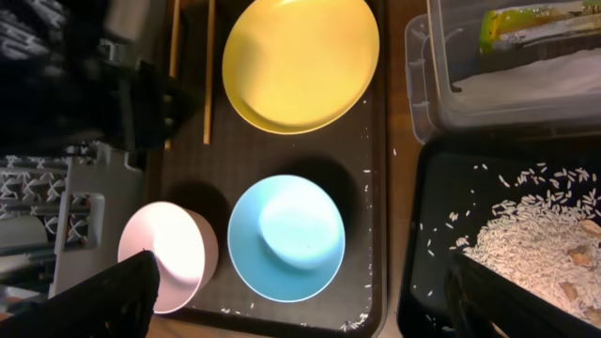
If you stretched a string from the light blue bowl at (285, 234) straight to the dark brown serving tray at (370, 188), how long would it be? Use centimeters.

Roughly 10.4 centimeters

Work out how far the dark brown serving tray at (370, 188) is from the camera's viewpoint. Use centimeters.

Roughly 31.6 centimeters

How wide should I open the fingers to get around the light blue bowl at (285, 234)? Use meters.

Roughly 0.123 meters

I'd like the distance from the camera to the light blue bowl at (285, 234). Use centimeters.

Roughly 33.6 centimeters

